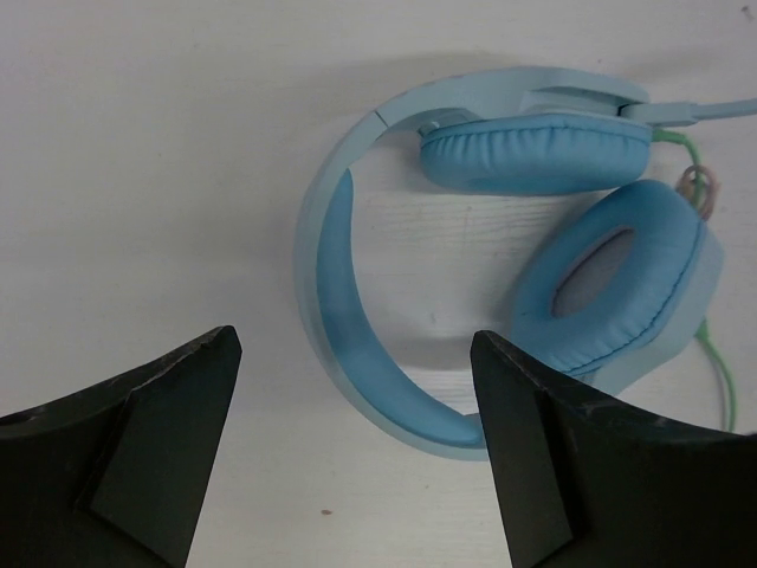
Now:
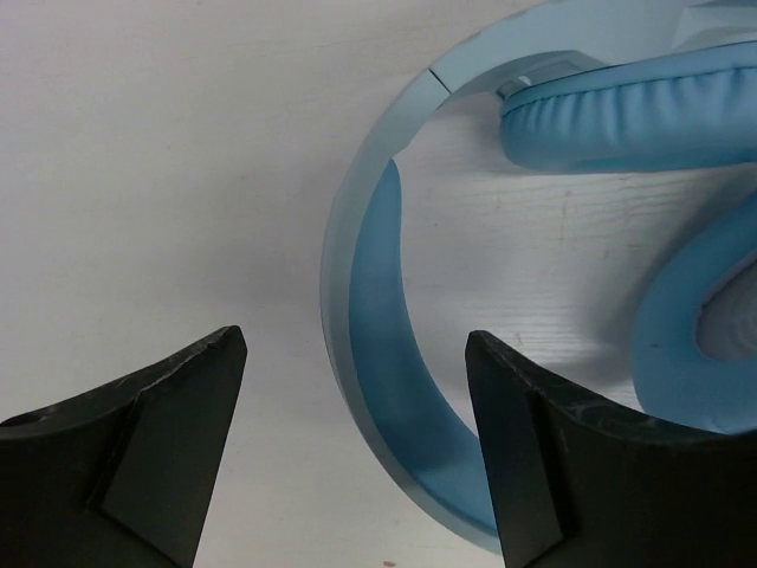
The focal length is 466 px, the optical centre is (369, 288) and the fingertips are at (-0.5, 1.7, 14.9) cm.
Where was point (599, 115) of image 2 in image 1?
[478, 149]
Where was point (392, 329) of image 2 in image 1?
[348, 304]
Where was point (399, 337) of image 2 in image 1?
[354, 311]
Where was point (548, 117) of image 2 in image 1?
[449, 149]
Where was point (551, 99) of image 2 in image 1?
[451, 138]
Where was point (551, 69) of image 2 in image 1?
[451, 118]
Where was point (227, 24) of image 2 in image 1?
[216, 64]
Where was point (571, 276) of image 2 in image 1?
[471, 269]
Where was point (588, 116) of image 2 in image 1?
[472, 150]
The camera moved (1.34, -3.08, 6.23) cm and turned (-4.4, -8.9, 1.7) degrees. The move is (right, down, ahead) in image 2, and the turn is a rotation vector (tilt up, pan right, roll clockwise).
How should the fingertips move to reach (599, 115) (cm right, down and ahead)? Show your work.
Same point in image 1: (478, 149)
Lens distortion: small
Without the rotation = (478, 149) rotated by (4.4, 8.9, -1.7) degrees = (557, 96)
Parallax in x = 557 - 599 = -42 px
Pixels from centre = 557 - 369 = 188 px
Depth = (focal length * move right - pixels from centre * move ahead) / parallax = (466 * 1.34 - 188 * 6.23) / (-42) = (624.44 - 1171.24) / (-42) = -546.8 / (-42) = 13.0 cm
Right of the camera = (x - centre x) * depth / focal length = (599 - 369) * 13.0 / 466 = 6.4 cm
Down from the camera = (y - centre y) * depth / focal length = (115 - 288) * 13.0 / 466 = -4.8 cm
From the fingertips = (right, down, depth) - fingertips = (6.4, -4.8, 13.0) - (-0.5, 1.7, 14.9) = (6.9, -6.5, -1.9) cm
Between the fingers? no
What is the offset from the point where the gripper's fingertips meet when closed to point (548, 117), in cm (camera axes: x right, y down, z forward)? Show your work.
Same point in image 1: (449, 149)
Lens distortion: small, but there's too little parallax to triangulate reliably
Depth ≈ 14.4 cm
Right of the camera = (x - centre x) * depth / focal length = (548 - 369) * 14.4 / 466 = 5.5 cm
Down from the camera = (y - centre y) * depth / focal length = (117 - 288) * 14.4 / 466 = -5.3 cm
From the fingertips = (right, down, depth) - fingertips = (5.5, -5.3, 14.4) - (-0.5, 1.7, 14.9) = (6.0, -7.0, -0.5) cm
Between the fingers? no
